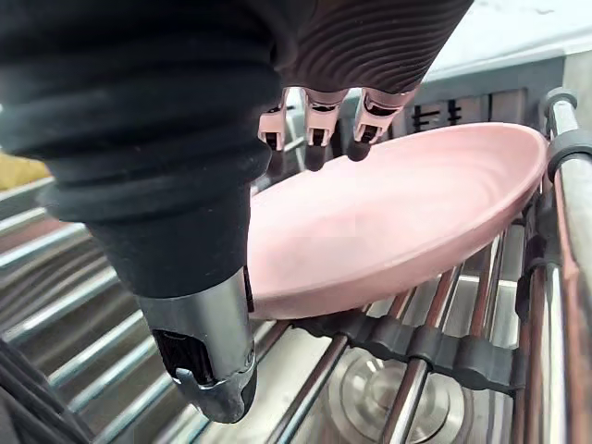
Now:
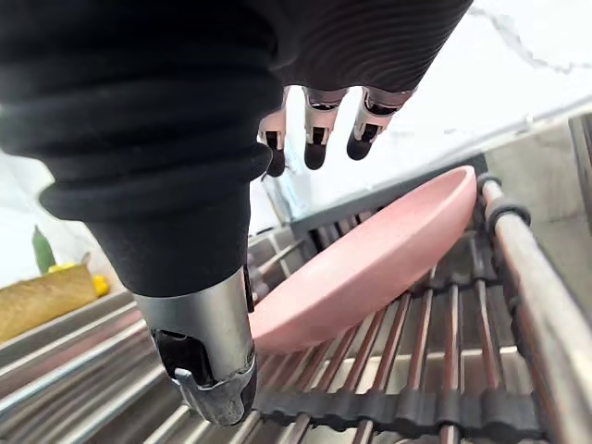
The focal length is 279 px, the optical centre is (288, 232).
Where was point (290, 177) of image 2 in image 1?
hidden
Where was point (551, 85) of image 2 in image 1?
out of view
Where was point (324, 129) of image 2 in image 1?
on the gripper
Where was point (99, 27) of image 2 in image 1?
on the gripper
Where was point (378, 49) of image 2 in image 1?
on the gripper
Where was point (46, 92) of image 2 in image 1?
on the gripper
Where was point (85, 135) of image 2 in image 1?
on the gripper
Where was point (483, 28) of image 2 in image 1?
out of view
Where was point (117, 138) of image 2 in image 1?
on the gripper
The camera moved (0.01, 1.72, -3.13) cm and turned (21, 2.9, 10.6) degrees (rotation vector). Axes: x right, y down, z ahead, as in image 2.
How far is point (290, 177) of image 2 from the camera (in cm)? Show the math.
Match in image 1: hidden, so can't triangulate
Estimated depth ≈ 55.2 cm
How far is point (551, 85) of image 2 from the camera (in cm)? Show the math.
Match in image 1: out of view, so can't triangulate
Estimated depth ≈ 34.0 cm
